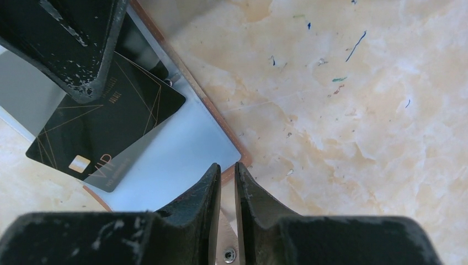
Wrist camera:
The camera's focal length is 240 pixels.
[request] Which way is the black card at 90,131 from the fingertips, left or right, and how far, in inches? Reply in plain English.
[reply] The side-to-side move that centers the gripper on the black card at 90,131 is 3.3 in left.
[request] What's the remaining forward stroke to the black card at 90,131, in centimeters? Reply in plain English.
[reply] In the pointing direction, the distance still to close between the jaws and the black card at 90,131 is 1.4 cm.
